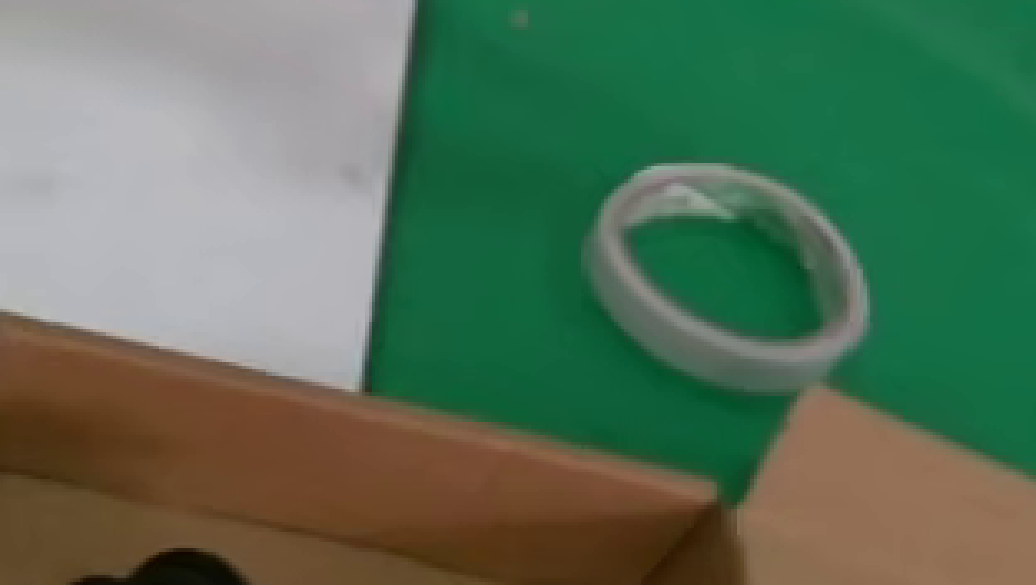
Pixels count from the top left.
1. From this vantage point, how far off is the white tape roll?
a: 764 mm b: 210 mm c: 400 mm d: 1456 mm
c: 400 mm
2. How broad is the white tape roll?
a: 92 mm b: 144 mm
a: 92 mm
